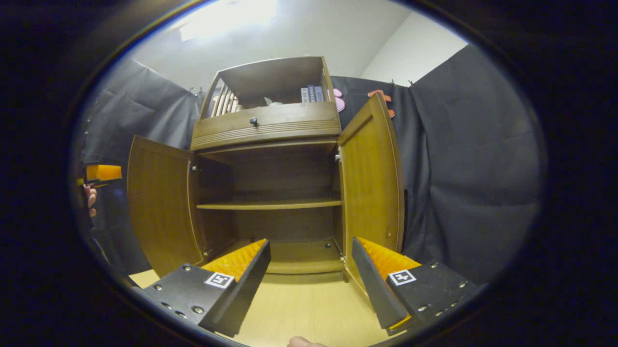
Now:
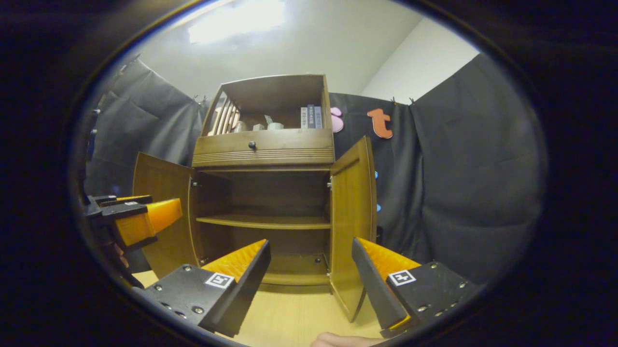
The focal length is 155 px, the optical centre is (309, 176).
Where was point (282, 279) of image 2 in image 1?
[290, 268]
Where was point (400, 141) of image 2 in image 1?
[403, 120]
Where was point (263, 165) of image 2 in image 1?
[266, 140]
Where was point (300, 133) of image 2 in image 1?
[303, 107]
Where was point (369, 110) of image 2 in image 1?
[369, 91]
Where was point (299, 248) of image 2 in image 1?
[307, 234]
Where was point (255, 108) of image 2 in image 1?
[254, 93]
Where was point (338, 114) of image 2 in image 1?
[338, 95]
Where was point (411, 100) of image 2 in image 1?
[410, 82]
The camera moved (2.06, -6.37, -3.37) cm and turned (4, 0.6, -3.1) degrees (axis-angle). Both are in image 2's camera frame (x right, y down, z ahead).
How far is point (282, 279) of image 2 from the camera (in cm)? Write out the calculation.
Match in image 1: (290, 268)
Lens distortion: too large to triangulate
Depth by eye: about 55.1 cm
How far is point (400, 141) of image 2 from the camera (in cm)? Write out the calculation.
Match in image 1: (403, 120)
Lens distortion: too large to triangulate
Depth by eye: about 101.0 cm
